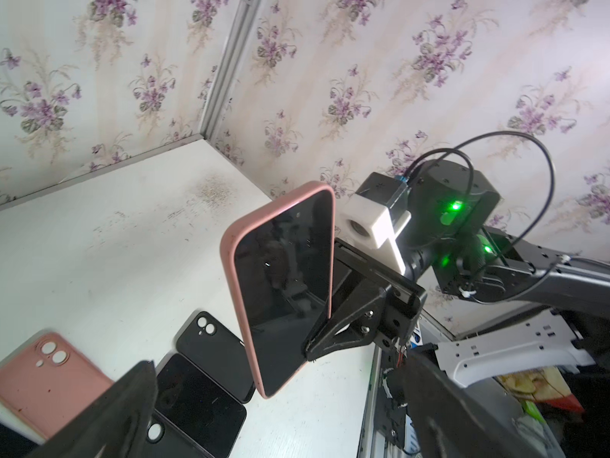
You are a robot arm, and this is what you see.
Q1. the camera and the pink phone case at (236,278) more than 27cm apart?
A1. No

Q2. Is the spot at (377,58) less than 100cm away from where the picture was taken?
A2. Yes

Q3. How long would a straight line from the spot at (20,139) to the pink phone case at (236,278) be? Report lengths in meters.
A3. 0.516m

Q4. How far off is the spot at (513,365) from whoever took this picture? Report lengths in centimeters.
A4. 44.0cm

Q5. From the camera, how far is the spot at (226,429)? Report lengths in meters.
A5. 0.373m

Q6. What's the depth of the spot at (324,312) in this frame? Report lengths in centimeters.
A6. 20.6cm

